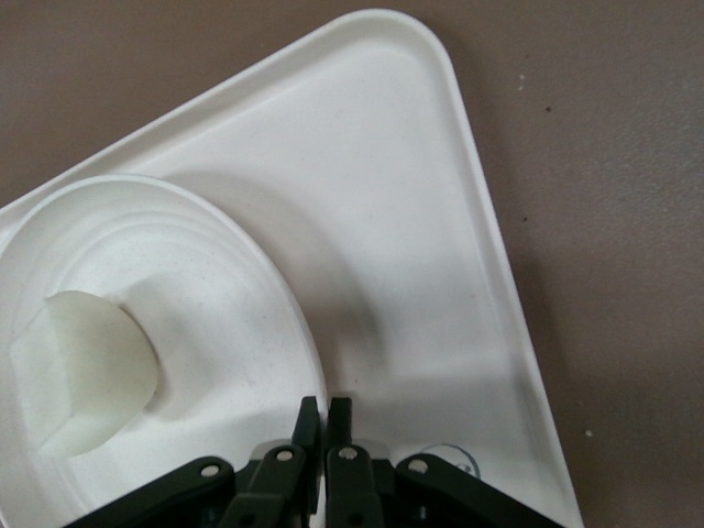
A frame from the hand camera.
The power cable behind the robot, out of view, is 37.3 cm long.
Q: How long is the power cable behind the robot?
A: 37.3 cm
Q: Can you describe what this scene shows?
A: A white tray with rounded corners rests on a brown surface, and a round white dish sits on it holding a pale, rounded object with a flat, angular side. The black tips of a gripper reach in from the bottom edge of the photo.
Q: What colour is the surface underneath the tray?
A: Brown
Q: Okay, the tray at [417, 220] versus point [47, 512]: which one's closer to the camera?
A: the tray at [417, 220]
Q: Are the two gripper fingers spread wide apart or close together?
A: Close together
